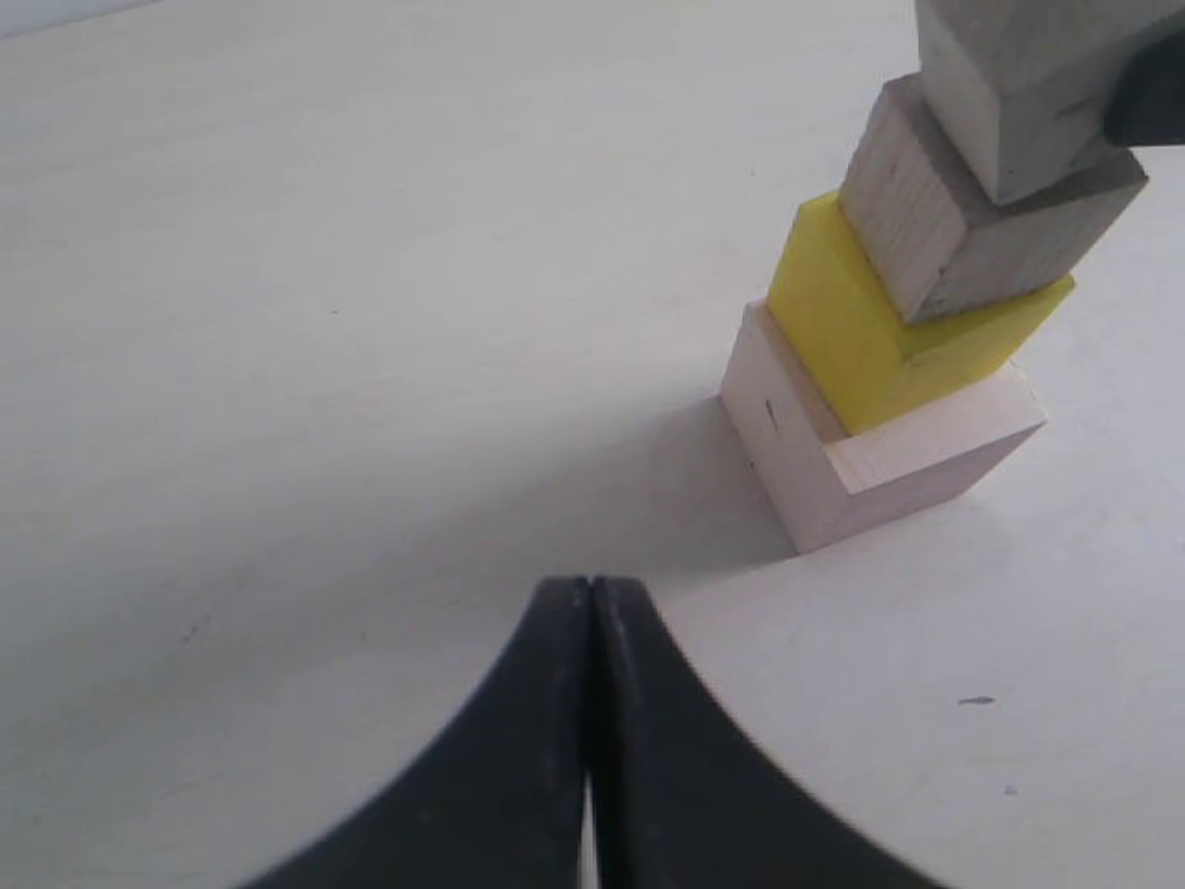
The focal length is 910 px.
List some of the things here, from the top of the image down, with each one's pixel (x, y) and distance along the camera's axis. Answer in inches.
gray block: [1022, 89]; 7.1 in
gray block: [941, 249]; 9.4 in
yellow block: [873, 367]; 11.1 in
pale pink block: [828, 486]; 12.7 in

